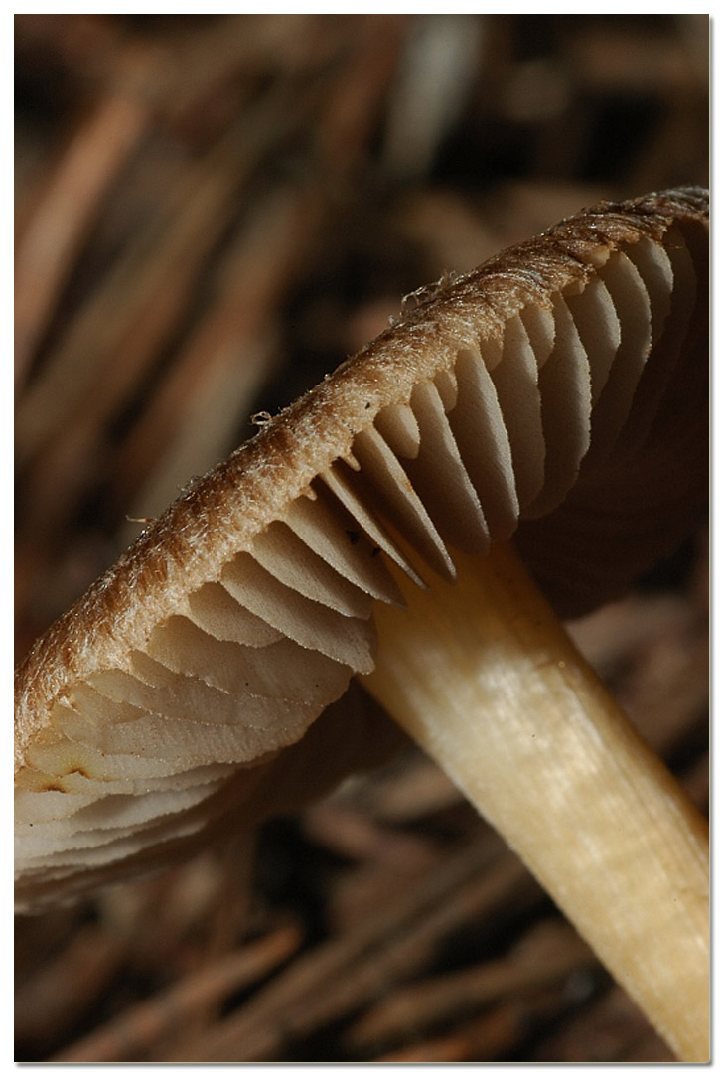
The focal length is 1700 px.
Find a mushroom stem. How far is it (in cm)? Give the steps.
Location: (557, 779)
Endpoints: (406, 581), (708, 1055)
Size in the image = √((708 − 406)² + (1055 − 581)²) = 562 px
Physical size ≈ 2.0 cm
Depth = focal length × physical size / size in the image = 1700 × 2.0 / 562 = 6.0 cm
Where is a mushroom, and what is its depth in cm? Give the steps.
Location: (416, 601)
Endpoints: (22, 905), (707, 330)
Size in the image = √((707 − 22)² + (905 − 330)²) = 894 px
Physical size ≈ 2.9 cm
Depth = focal length × physical size / size in the image = 1700 × 2.9 / 894 = 5.5 cm
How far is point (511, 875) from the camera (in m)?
0.087
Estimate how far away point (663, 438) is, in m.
0.065
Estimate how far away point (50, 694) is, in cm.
5.1
